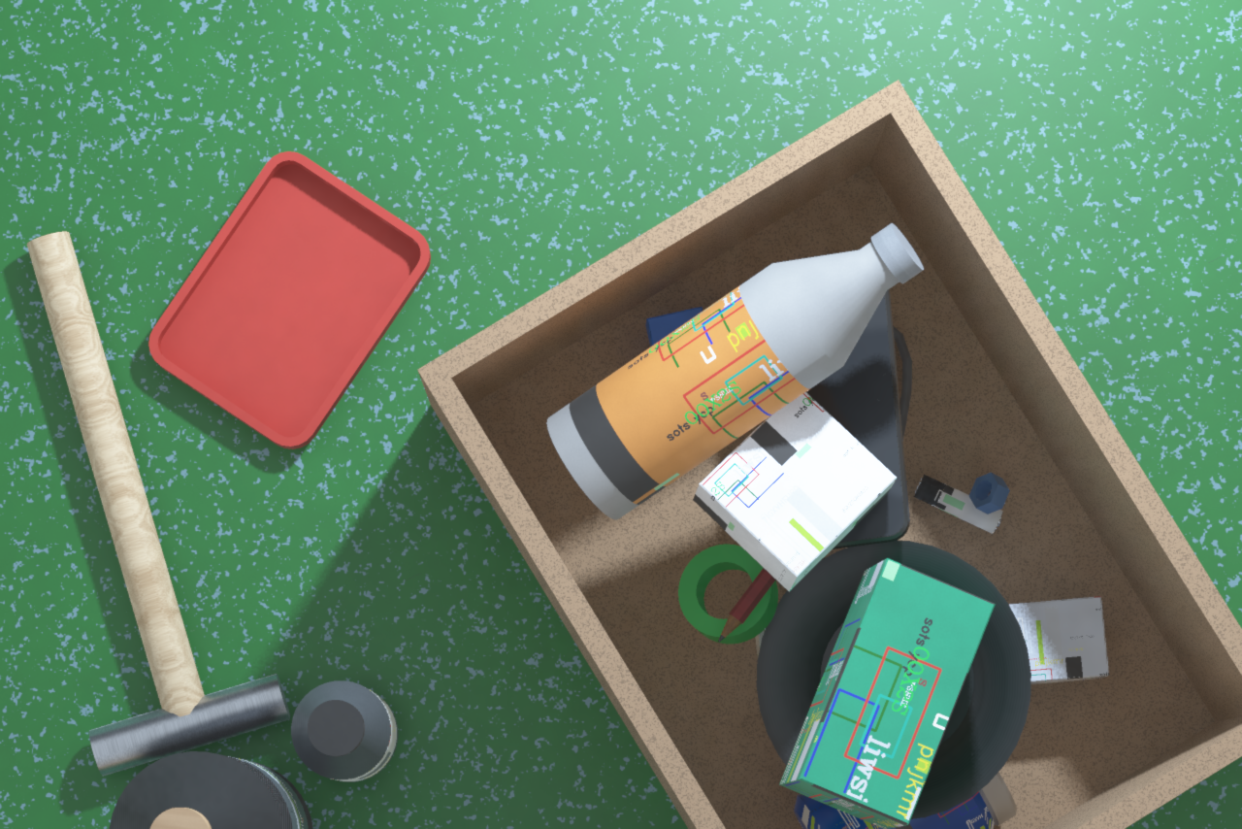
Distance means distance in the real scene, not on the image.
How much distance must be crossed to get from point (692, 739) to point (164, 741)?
0.976ft

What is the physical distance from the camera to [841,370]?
218.0 centimetres

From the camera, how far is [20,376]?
89.63 inches

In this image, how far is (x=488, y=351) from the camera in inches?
83.02

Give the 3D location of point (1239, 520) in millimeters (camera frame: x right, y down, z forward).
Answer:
(354, 61, 2273)

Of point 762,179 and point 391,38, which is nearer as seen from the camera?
point 762,179

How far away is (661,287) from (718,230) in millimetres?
104

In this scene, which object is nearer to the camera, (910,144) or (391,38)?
(910,144)

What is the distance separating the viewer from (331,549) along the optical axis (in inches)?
89.27

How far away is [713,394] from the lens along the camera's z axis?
2.098 m

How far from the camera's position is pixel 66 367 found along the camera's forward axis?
7.404 ft

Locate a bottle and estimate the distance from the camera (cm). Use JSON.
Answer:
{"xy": [724, 372], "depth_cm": 209.5}

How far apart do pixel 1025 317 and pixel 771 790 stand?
12.81 inches

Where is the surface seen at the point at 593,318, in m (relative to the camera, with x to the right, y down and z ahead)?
(-0.015, -0.053, 2.222)

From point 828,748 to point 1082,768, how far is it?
0.235m

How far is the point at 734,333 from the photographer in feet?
6.873

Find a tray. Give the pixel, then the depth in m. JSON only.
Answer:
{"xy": [290, 300], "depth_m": 2.279}

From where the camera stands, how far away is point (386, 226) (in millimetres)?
2284
